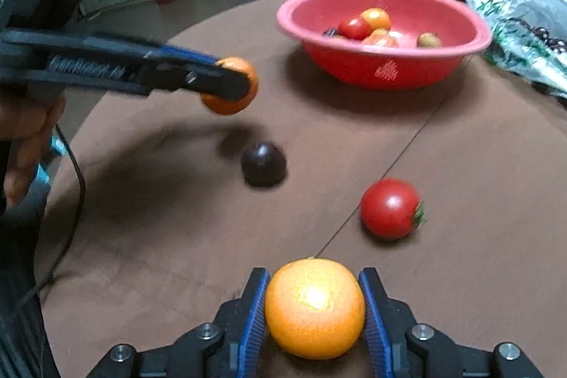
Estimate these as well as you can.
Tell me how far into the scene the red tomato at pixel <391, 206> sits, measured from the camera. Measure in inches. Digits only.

5.7

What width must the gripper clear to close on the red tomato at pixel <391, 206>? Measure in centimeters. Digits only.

3.2

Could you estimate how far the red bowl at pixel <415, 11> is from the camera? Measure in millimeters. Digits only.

275

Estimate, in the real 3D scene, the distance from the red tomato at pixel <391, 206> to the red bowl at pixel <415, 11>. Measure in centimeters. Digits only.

26.6

